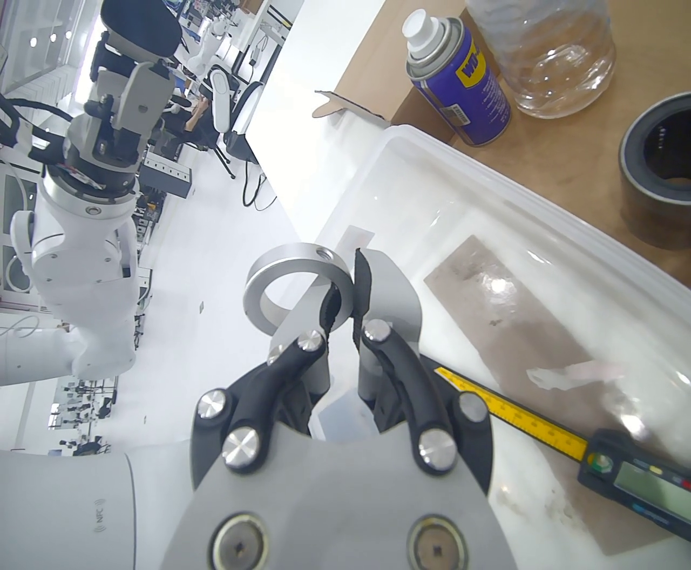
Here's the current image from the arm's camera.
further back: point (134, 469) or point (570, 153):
point (134, 469)
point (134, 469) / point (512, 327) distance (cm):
51.2
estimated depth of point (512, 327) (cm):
18.3
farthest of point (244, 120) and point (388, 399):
point (244, 120)
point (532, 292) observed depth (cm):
17.8
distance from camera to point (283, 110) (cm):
58.3
